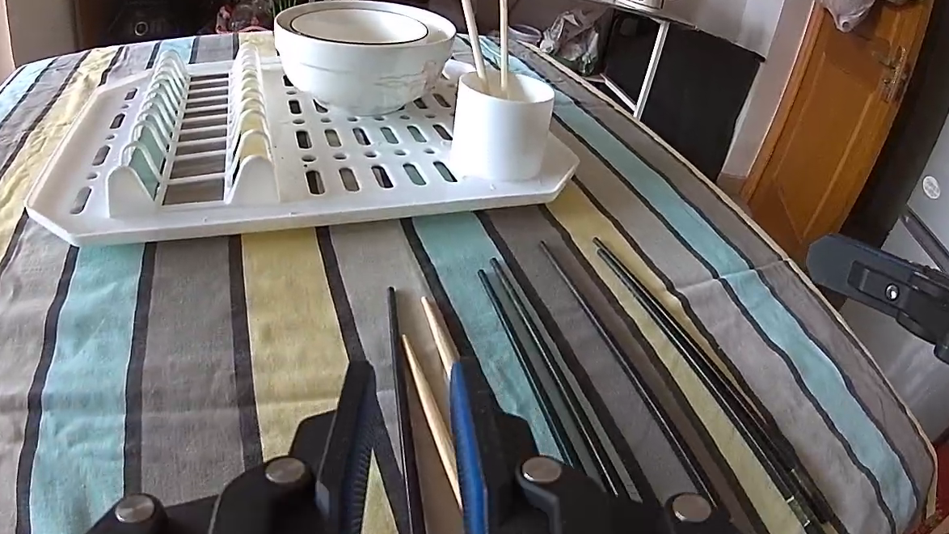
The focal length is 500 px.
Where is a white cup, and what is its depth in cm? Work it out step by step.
Location: (499, 136)
Edge pixels: (454, 121), (548, 132)
Size in pixels = √((548 − 454)² + (132 − 121)²) = 95 px
Real size ≈ 6.5 cm
Distance = focal length × real size / size in pixels = 500 × 6.5 / 95 = 34.2 cm
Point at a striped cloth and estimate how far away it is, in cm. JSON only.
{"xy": [2, 381], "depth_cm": 17.2}
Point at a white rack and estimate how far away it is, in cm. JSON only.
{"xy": [172, 151], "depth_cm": 33.1}
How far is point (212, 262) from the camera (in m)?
0.257
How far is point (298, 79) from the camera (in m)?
0.378
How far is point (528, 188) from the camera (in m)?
0.330
